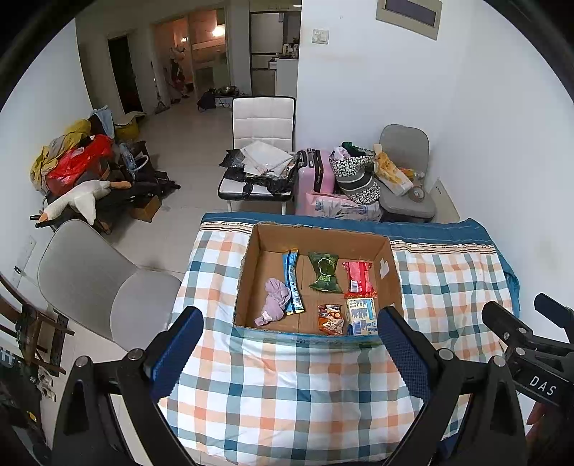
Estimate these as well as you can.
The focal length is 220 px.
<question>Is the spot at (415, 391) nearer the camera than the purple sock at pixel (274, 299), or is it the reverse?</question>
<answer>The spot at (415, 391), I think.</answer>
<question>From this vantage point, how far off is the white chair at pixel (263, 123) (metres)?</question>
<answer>Roughly 1.216 metres from the viewpoint.</answer>
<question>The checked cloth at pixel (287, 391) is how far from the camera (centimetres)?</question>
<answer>Maybe 37.5 centimetres.</answer>
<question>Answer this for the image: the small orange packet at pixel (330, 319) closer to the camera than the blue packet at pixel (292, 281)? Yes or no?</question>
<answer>yes</answer>
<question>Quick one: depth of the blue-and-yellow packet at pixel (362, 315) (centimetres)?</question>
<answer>The camera is 43.5 centimetres from the blue-and-yellow packet at pixel (362, 315).</answer>
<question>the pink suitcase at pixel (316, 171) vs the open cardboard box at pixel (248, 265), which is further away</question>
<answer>Probably the pink suitcase.</answer>
